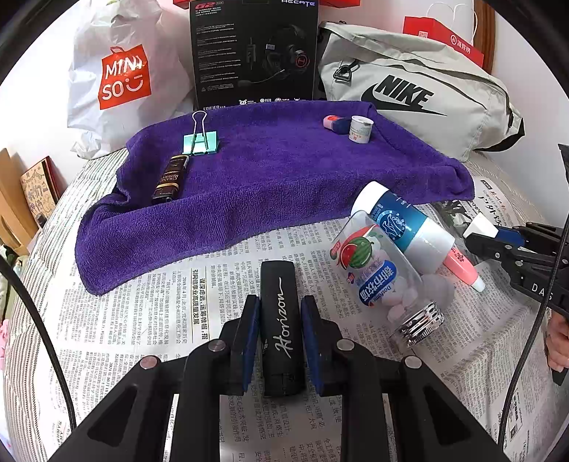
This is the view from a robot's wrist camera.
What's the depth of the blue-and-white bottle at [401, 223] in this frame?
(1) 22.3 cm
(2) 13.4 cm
2
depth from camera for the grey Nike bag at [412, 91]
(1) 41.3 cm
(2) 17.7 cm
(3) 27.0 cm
3
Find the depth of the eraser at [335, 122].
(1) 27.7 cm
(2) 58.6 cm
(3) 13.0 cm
1
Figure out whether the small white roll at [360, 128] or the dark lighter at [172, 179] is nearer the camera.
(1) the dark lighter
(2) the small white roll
1
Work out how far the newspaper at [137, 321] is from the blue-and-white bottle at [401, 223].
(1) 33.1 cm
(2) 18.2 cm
2
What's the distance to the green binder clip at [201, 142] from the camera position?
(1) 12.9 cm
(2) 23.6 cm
2
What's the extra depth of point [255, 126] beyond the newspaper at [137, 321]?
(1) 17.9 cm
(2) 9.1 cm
1
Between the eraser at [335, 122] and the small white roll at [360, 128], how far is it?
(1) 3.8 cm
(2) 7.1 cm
1
